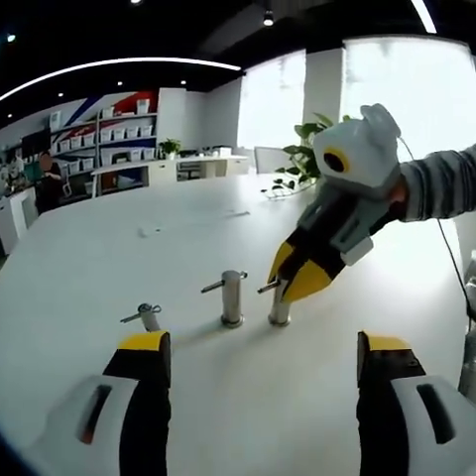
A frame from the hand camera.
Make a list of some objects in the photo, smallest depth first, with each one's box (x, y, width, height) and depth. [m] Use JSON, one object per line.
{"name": "green potted plant", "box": [271, 113, 63, 78], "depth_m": 0.773}
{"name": "gray mesh chair", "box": [254, 147, 39, 27], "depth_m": 1.684}
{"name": "green potted plant", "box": [159, 139, 21, 21], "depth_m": 2.830}
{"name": "white storage bin", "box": [101, 107, 13, 12], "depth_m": 3.156}
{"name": "white storage bin", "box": [100, 151, 12, 16], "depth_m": 3.584}
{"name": "white storage bin", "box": [137, 99, 13, 16], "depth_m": 3.662}
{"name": "white storage bin", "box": [127, 126, 12, 13], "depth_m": 3.741}
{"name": "white storage bin", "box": [131, 148, 11, 14], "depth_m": 4.019}
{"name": "white storage bin", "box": [143, 148, 12, 12], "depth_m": 4.202}

